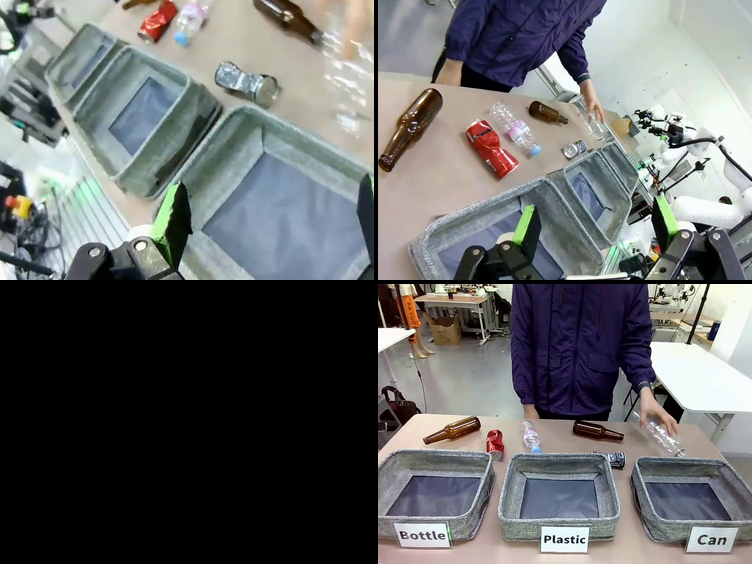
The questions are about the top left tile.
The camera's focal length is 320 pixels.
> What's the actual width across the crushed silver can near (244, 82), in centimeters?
approx. 4.1 centimeters
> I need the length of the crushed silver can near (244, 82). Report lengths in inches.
approx. 4.5 inches
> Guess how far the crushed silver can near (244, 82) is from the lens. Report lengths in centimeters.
approx. 50.8 centimeters
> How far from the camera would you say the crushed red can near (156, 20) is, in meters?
approx. 0.772 meters
